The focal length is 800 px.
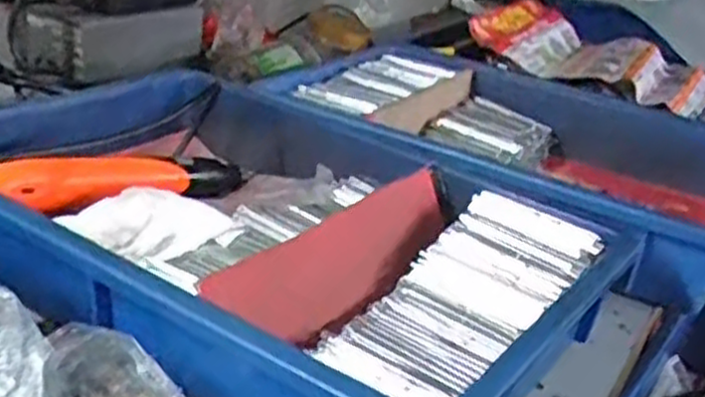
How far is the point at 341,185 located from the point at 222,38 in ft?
1.056

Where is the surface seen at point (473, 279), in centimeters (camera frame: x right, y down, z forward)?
(7.8, 5.2, 50.4)

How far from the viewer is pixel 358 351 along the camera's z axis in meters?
0.433

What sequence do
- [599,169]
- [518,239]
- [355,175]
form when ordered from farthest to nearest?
[599,169], [355,175], [518,239]

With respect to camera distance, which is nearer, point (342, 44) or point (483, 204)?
point (483, 204)

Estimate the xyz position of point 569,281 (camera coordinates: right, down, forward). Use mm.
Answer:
(141, 53, 509)

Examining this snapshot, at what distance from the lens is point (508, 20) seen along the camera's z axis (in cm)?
101.4

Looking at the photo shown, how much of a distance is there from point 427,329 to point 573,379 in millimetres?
109

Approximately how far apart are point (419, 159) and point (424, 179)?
4.0cm

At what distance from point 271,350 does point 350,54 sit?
1.992 feet

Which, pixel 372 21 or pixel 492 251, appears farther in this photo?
pixel 372 21

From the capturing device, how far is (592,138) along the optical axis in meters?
0.902

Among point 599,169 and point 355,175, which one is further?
point 599,169

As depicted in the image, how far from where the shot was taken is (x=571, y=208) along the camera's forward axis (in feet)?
1.884

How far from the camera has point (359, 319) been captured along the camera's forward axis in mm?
471

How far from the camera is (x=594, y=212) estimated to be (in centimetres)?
57.1

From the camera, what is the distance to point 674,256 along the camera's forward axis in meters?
0.583

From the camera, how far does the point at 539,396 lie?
0.480m

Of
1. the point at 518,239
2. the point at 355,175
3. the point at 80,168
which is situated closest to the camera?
the point at 518,239

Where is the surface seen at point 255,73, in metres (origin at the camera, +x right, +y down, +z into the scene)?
(-0.099, -0.128, 0.830)

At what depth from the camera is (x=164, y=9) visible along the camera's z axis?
0.873 m

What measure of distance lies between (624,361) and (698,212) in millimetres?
336

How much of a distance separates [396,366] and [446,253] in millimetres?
112
